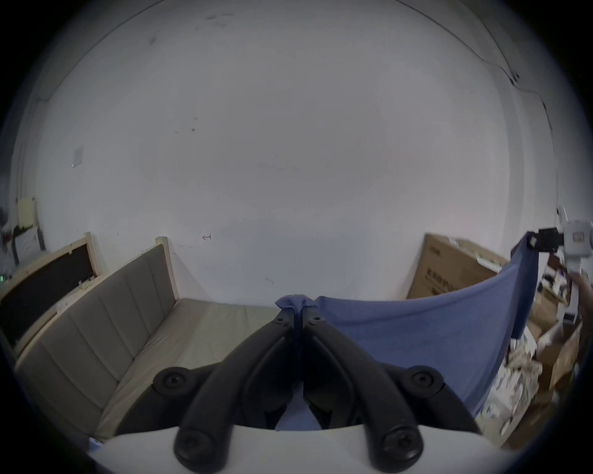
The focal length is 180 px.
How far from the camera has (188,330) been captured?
2.207ft

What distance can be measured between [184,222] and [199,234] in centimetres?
10.9

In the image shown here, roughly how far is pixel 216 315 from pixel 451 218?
1.552m

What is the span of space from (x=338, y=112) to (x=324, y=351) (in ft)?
2.986

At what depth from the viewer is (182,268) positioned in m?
0.870

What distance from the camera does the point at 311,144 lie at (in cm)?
72.8

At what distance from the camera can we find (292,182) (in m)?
0.776

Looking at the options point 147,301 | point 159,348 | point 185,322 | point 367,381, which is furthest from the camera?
point 185,322

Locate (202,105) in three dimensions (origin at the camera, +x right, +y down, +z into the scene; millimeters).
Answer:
(-469, -658, 627)

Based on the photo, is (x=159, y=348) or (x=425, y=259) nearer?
(x=159, y=348)

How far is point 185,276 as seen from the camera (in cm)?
88.5

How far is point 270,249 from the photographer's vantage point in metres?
0.864

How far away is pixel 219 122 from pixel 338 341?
3.042 ft

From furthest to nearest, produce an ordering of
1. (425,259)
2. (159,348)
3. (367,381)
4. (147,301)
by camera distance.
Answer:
(425,259) → (147,301) → (159,348) → (367,381)

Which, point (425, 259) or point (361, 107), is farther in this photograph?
point (425, 259)

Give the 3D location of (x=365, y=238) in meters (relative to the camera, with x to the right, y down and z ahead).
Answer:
(0.357, 0.003, 0.872)

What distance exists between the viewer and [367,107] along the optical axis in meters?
0.672

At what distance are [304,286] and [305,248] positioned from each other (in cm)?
22.2

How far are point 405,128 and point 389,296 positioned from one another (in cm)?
101.8

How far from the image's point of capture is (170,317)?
0.718 meters

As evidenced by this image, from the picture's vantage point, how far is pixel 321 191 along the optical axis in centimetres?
79.4

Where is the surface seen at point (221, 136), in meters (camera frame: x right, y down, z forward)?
(-0.353, -0.478, 0.688)

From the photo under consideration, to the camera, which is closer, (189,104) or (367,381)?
(367,381)
